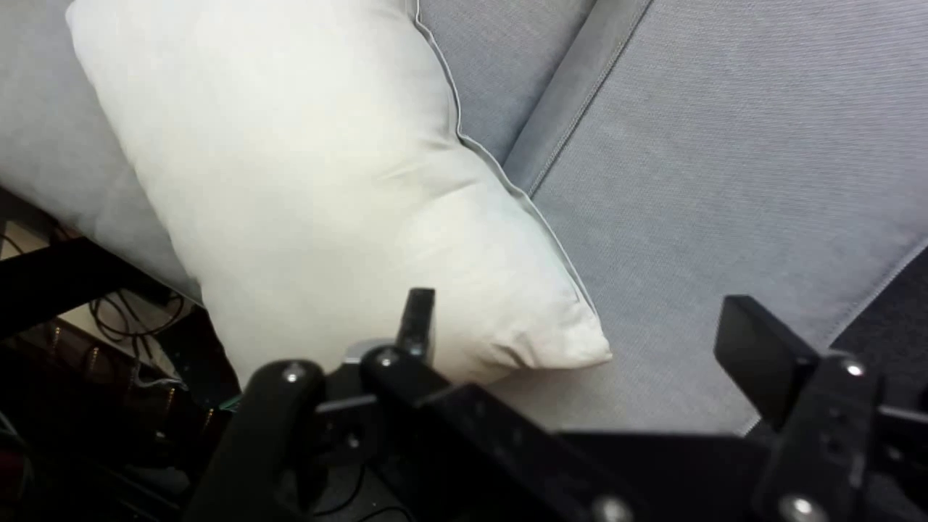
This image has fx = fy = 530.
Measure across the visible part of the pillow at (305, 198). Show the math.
Actual span ≈ 20.0 cm
Endpoints: (181, 261), (457, 121)
Apparent span = √((457 - 181)² + (261 - 121)²) = 309 px
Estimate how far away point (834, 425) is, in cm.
8.9
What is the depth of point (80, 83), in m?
0.496
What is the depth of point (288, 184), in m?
0.299
